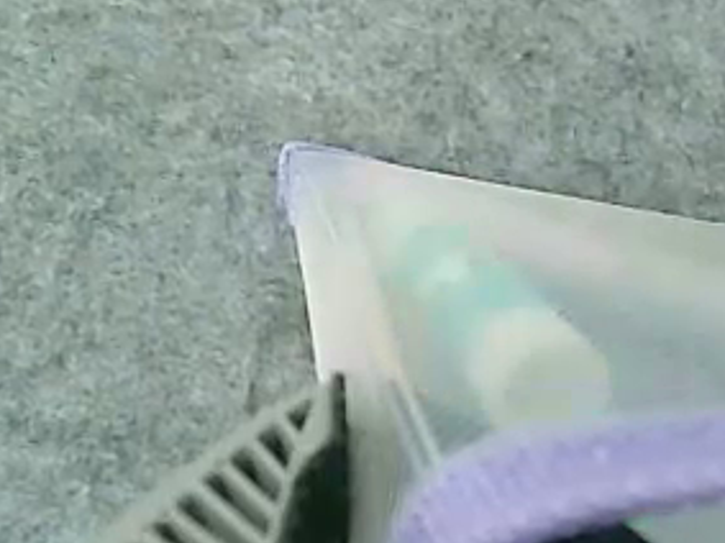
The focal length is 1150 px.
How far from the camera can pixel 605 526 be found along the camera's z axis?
105mm

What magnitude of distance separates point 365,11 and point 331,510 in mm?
210

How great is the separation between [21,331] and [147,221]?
0.039m

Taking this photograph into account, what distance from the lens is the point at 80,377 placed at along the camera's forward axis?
27.3cm

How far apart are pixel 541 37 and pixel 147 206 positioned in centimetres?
11.9

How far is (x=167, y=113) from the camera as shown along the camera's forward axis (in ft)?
0.972

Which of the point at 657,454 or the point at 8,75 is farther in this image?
the point at 8,75

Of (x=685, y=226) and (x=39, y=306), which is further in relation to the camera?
(x=685, y=226)

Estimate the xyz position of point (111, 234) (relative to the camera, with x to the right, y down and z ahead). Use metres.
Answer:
(-0.060, -0.009, 0.285)

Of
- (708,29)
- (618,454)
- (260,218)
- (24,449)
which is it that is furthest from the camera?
(708,29)

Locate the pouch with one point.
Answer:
(708, 377)

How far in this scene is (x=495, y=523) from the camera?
0.330 ft

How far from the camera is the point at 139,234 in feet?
0.938

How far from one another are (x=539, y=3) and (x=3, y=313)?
0.165 metres

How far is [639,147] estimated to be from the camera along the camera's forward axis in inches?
12.38

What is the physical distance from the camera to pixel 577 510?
0.102 meters

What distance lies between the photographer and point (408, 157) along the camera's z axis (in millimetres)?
303

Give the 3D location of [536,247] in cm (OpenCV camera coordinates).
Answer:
(4.2, -0.6, 27.9)
